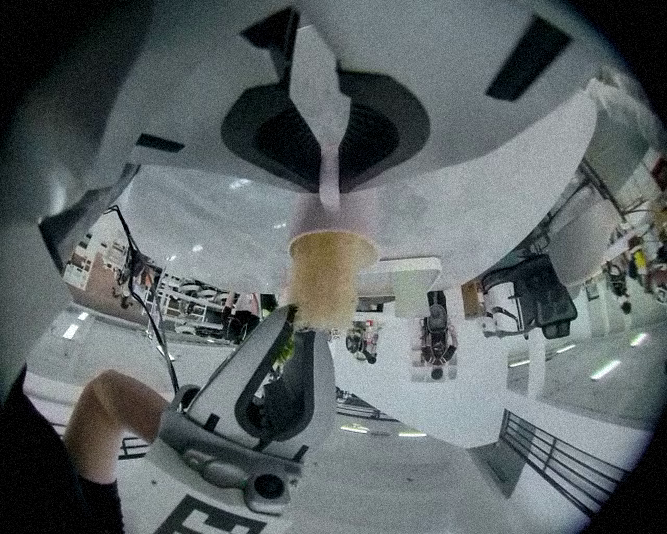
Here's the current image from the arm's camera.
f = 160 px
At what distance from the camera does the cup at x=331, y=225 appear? 11.5 centimetres.
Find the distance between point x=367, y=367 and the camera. 293.3 centimetres.
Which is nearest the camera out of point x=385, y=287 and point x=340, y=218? Point x=340, y=218.
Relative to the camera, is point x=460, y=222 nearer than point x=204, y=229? Yes.
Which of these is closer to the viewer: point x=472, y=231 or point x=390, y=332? Point x=472, y=231.
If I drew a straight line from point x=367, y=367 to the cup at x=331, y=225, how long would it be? 359.8 centimetres.
